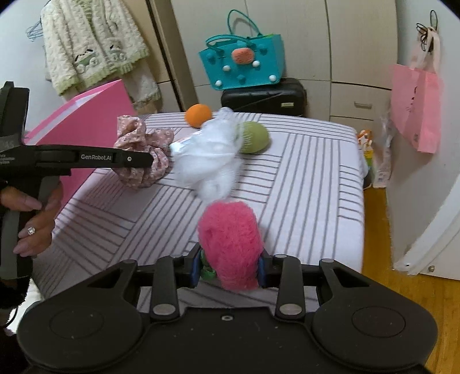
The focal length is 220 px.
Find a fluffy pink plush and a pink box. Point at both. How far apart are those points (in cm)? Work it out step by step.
Fluffy pink plush: pixel (230, 240), depth ≈ 11.1 cm
Pink box: pixel (86, 120), depth ≈ 28.3 cm
Offset across the image ≈ 27.9 cm
Depth offset = 28.3 - 11.1 = 17.2 cm
Straight-line distance = √(offset across the image² + depth offset²) = √(27.9² + 17.2²) = 32.8 cm
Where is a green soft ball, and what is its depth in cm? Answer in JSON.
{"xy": [256, 137], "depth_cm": 24.2}
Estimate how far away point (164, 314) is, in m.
0.053
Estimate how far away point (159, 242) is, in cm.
19.4
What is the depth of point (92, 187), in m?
0.285
